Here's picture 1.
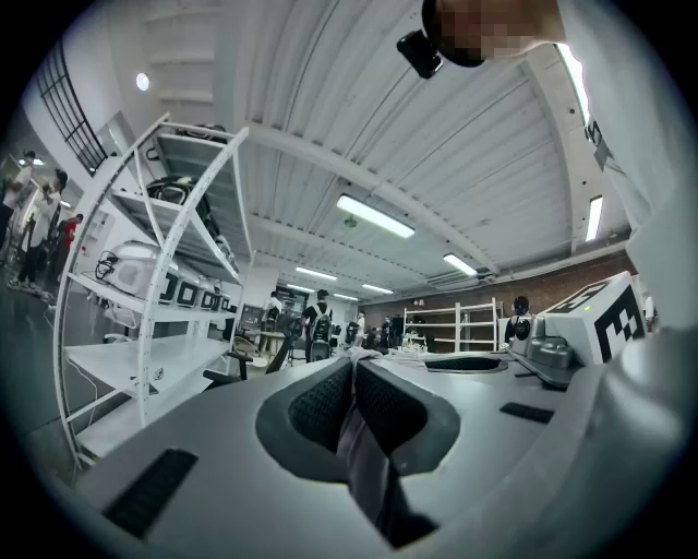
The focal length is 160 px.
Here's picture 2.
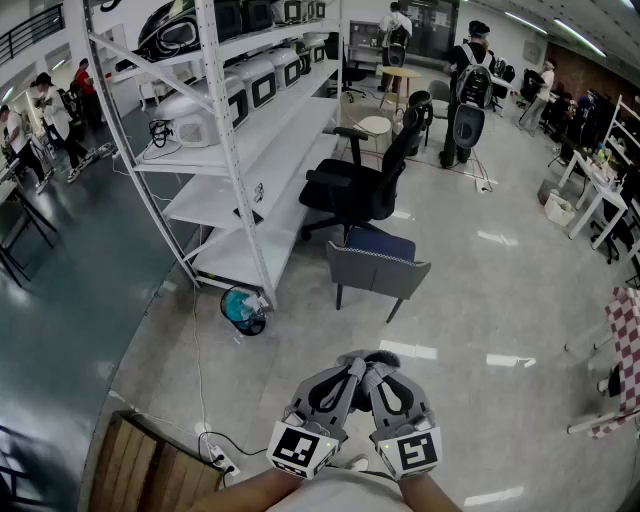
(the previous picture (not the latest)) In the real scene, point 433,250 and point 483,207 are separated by five feet, point to point.
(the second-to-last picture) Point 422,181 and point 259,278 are eighteen feet apart.
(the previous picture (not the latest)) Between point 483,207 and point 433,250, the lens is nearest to point 483,207.
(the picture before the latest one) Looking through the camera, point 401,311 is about seventeen feet away.
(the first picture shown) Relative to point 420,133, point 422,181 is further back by two feet.
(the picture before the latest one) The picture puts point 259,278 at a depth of seventeen feet.
